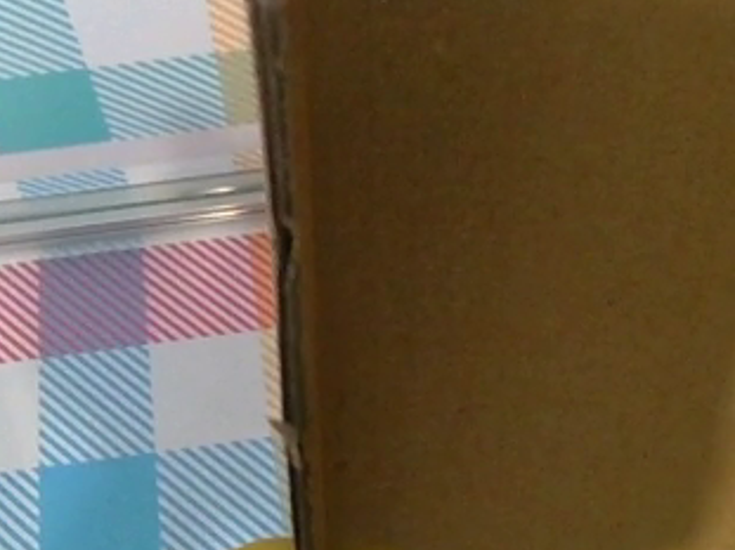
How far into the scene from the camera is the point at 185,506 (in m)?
0.670

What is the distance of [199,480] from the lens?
67.9 centimetres

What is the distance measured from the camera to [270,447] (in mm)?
693

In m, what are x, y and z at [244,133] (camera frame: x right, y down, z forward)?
(-0.096, -0.110, 0.715)

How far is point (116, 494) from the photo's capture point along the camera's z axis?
2.204ft

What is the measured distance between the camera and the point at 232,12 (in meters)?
0.592

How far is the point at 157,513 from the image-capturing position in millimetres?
667

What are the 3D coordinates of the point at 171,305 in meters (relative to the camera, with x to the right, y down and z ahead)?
(-0.158, 0.024, 0.739)

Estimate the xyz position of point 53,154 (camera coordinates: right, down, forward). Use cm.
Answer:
(-24.2, -9.3, 69.5)

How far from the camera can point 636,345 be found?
11.4 centimetres

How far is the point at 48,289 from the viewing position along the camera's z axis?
0.740 metres

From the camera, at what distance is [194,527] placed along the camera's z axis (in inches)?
26.14

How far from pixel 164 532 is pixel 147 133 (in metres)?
0.294
